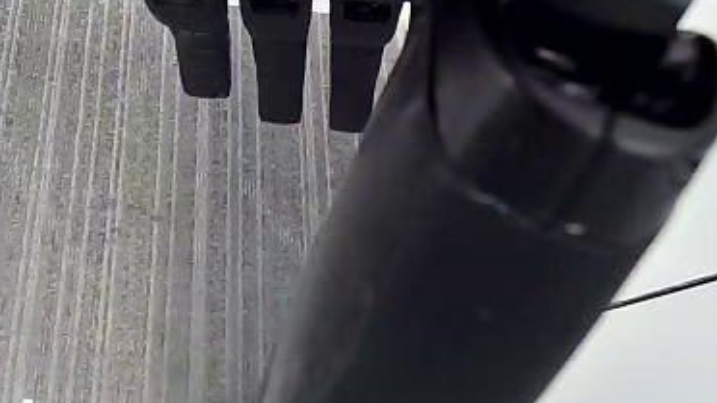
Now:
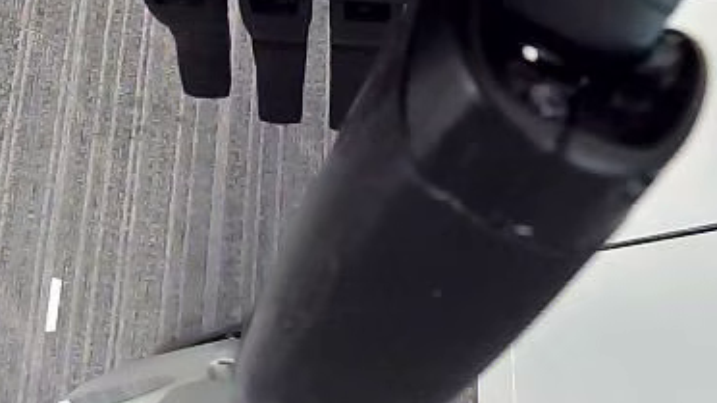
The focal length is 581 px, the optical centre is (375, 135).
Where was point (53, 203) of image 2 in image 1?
[22, 317]
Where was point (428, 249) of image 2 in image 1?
on the gripper
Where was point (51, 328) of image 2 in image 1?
out of view
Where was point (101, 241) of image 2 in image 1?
[75, 354]
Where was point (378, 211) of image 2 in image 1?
on the gripper
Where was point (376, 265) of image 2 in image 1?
on the gripper
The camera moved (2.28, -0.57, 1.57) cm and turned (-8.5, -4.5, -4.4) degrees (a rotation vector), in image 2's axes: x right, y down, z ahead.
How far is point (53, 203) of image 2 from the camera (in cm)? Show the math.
Same point in image 1: (22, 317)
Lens distortion: small
With the camera's turn undone = (22, 317) rotated by (8.5, 4.5, 4.4) degrees = (83, 197)
Disparity in x = 83 − 53 = 30 px
Pixels from centre = 83 − 375 = -292 px
Depth = (focal length × move right − pixels from centre × move ahead) / disparity = (581 × 2.28 − (-292) × 1.57) / 30 = (1324.68 − (-458.44)) / 30 = 1783.12 / 30 = 59.4 cm
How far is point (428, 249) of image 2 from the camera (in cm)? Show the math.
Same point in image 1: it moves with the camera, so can't triangulate
Estimated depth ≈ 6.1 cm
